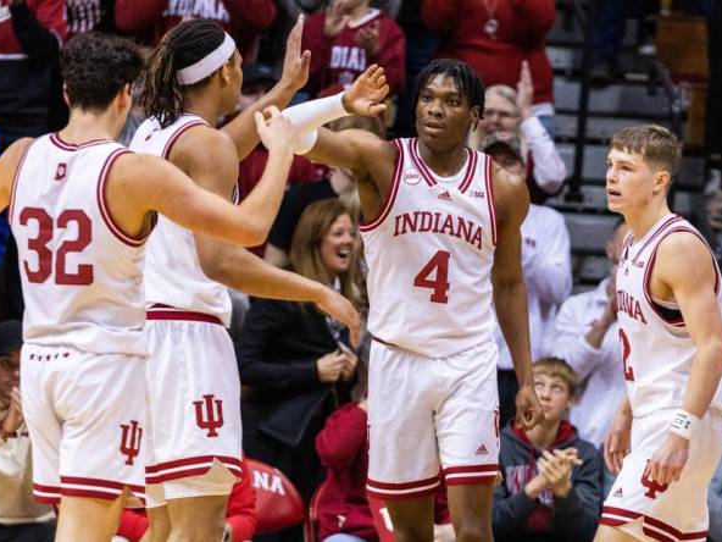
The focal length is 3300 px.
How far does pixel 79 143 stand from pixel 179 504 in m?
1.69

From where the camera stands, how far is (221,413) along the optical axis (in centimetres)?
1321

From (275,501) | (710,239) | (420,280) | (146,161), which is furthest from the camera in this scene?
(710,239)

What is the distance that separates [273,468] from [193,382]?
5277 mm

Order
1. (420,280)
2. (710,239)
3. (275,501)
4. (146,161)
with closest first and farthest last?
(146,161)
(420,280)
(275,501)
(710,239)

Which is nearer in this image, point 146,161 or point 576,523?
point 146,161

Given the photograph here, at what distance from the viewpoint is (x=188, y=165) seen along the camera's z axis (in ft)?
42.3

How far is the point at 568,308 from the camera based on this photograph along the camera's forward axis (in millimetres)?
20926

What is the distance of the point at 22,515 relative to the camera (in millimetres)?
17705

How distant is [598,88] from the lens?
1001 inches

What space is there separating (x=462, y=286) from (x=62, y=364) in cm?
306

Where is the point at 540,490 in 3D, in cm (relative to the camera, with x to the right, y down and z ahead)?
(96, 117, 1762)

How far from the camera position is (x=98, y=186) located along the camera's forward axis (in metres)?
11.9

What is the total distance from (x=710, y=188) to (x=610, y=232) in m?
2.02

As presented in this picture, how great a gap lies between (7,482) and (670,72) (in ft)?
34.1

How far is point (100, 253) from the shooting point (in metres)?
12.0

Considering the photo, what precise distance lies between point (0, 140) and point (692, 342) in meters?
8.82

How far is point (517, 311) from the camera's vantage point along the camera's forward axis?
15.3 m

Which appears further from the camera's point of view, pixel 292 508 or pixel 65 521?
pixel 292 508

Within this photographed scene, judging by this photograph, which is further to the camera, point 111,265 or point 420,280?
point 420,280

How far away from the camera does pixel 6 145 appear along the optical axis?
70.1ft

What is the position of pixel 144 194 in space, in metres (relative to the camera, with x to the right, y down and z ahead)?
(-0.78, -0.27, 11.84)

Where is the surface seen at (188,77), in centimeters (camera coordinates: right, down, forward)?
(-70, -78, 1337)
